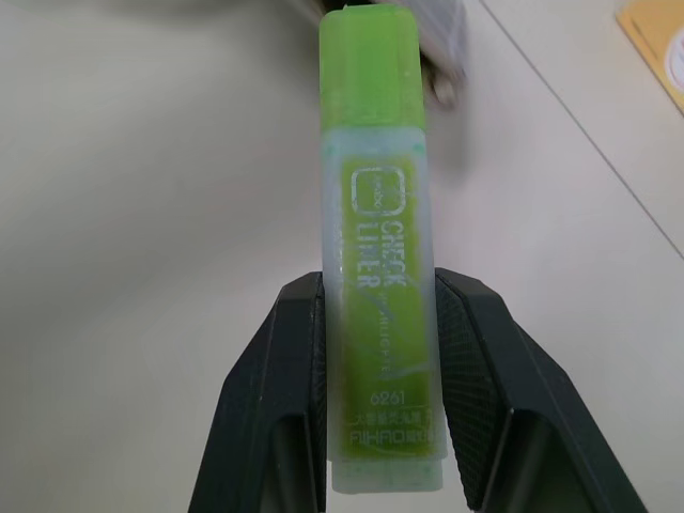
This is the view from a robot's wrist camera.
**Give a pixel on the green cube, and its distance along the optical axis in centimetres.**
Green cube not found.

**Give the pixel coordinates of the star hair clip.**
Can't see any star hair clip.

